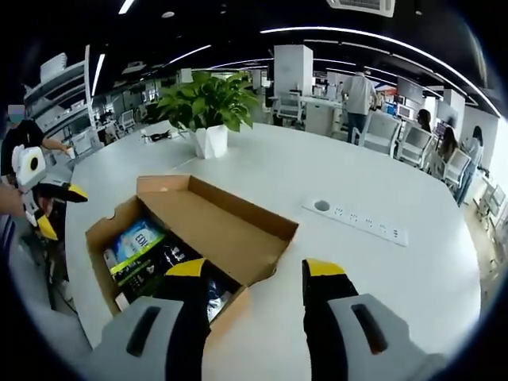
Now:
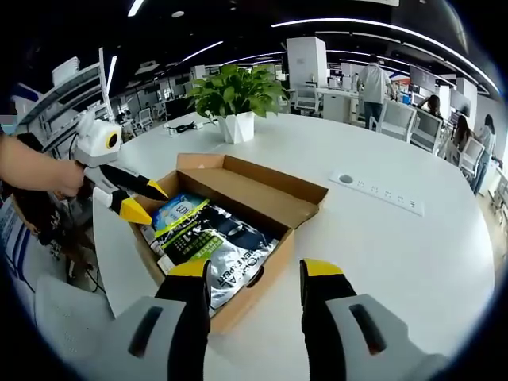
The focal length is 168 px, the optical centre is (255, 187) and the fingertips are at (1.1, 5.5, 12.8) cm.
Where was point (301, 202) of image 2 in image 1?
[267, 240]
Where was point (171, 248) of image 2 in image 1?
[126, 286]
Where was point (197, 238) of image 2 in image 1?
[150, 280]
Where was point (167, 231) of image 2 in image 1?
[124, 266]
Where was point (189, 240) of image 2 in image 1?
[142, 281]
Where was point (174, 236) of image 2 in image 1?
[129, 273]
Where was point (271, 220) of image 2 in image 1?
[223, 273]
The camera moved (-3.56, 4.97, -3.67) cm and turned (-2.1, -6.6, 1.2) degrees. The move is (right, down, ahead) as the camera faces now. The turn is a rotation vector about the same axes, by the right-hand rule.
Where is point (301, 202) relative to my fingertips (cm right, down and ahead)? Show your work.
Match in image 1: (267, 240)
Lens distortion: small
Corrected for the turn = (267, 240) rotated by (2.1, 6.6, -1.2) degrees = (288, 234)
Shift in y = 234 - 202 = 32 px
Pixels from centre = 234 - 187 = 47 px
Depth = (focal length * move down - pixels from centre * move ahead) / shift = (168 * 4.97 - 47 * (-3.67)) / 32 = (834.96 - (-172.49)) / 32 = 1007.45 / 32 = 31.5 cm
Right of the camera ~ 9.0 cm
Down from the camera ~ 2.9 cm
Offset = (right, down, depth) - fingertips = (9.0, 2.9, 31.5) - (1.1, 5.5, 12.8) = (7.9, -2.6, 18.7) cm
Between the fingers? no
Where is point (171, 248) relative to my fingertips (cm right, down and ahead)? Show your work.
Match in image 1: (126, 286)
Lens distortion: too large to triangulate
Estimated depth ~ 21.6 cm
Right of the camera ~ -12.5 cm
Down from the camera ~ 9.0 cm
Offset = (right, down, depth) - fingertips = (-12.5, 9.0, 21.6) - (1.1, 5.5, 12.8) = (-13.6, 3.5, 8.8) cm
Between the fingers? no
